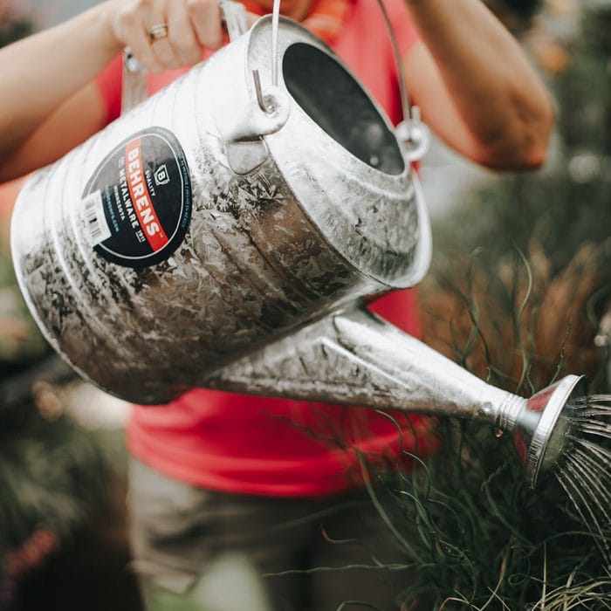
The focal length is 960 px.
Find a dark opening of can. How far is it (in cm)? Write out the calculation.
Location: (339, 107)
Edge pixels: (287, 50), (401, 172)
Size in the image = √((401 − 287)² + (172 − 50)²) = 167 px
Actual size ≈ 13.1 cm
Distance from the camera = focal length × actual size ÷ size in the image = 960 × 13.1 ÷ 167 = 75.3 cm
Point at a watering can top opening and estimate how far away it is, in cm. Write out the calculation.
Location: (339, 154)
Edge pixels: (260, 18), (415, 283)
Size in the image = √((415 − 260)² + (283 − 18)²) = 307 px
Actual size ≈ 21.1 cm
Distance from the camera = focal length × actual size ÷ size in the image = 960 × 21.1 ÷ 307 = 66.0 cm
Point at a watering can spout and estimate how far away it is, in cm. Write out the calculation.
Location: (399, 381)
Edge pixels: (216, 371), (566, 421)
Size in the image = √((566 − 216)² + (421 − 371)²) = 354 px
Actual size ≈ 24.3 cm
Distance from the camera = focal length × actual size ÷ size in the image = 960 × 24.3 ÷ 354 = 65.9 cm
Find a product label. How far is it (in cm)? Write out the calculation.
Location: (139, 201)
Edge pixels: (120, 264), (161, 127)
Size in the image = √((161 − 120)² + (264 − 127)²) = 143 px
Actual size ≈ 9.5 cm
Distance from the camera = focal length × actual size ÷ size in the image = 960 × 9.5 ÷ 143 = 63.8 cm
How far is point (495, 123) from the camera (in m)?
0.830
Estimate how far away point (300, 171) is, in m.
0.617
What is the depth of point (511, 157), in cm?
88.2
